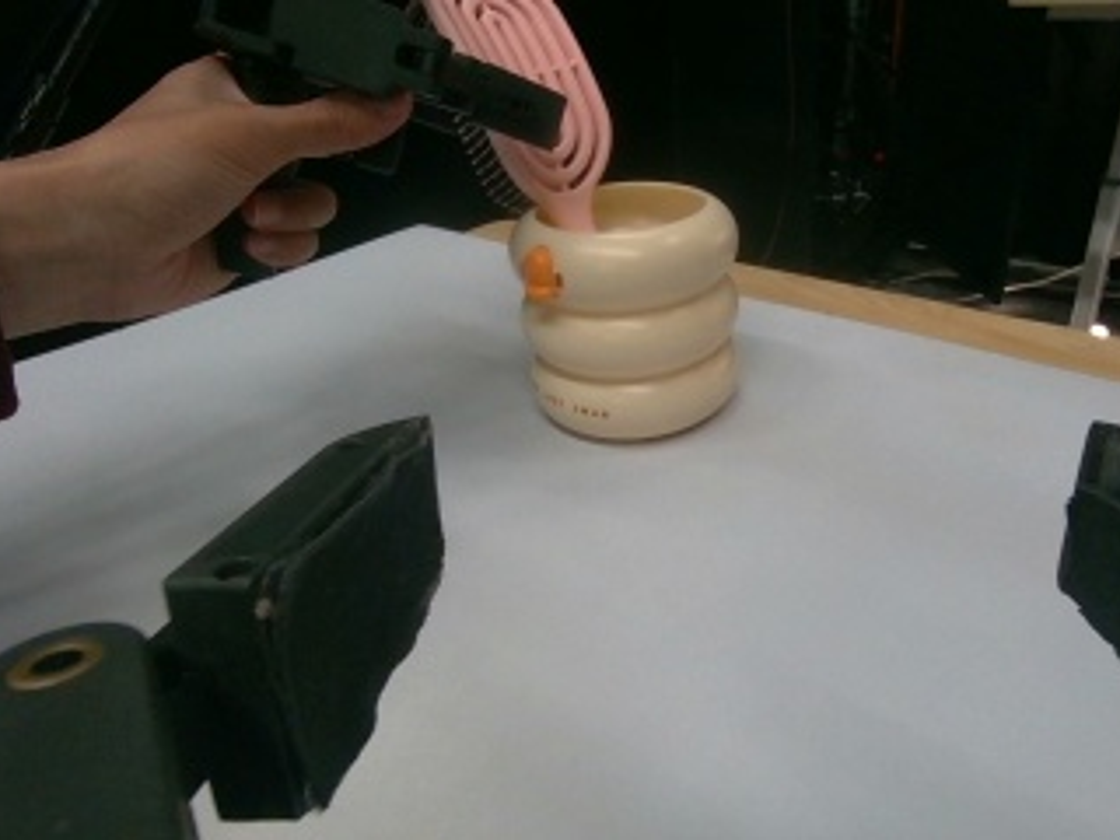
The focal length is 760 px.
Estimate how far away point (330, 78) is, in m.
0.264
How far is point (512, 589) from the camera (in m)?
0.277
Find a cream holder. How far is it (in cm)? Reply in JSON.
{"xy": [631, 292], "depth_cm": 31.0}
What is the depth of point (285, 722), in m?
0.063
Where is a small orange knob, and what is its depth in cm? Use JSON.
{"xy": [537, 267], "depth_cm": 31.1}
